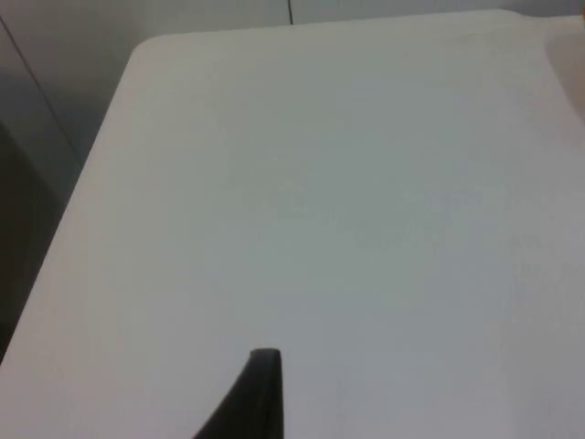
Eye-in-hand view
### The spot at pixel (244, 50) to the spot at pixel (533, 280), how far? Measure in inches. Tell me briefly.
Estimated: 18.3 in.

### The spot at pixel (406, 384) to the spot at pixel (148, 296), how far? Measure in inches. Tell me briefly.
Estimated: 8.6 in.

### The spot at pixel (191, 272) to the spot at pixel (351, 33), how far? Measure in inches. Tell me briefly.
Estimated: 16.2 in.

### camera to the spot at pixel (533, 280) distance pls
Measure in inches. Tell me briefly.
17.5 in.

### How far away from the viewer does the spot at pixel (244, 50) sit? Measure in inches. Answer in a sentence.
The depth is 28.5 in.

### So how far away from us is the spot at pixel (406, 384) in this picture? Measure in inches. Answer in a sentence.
Its depth is about 15.5 in.

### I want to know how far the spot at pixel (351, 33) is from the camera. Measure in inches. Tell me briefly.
Approximately 28.6 in.

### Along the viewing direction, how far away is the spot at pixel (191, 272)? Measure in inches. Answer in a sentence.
The spot at pixel (191, 272) sits about 19.0 in away.

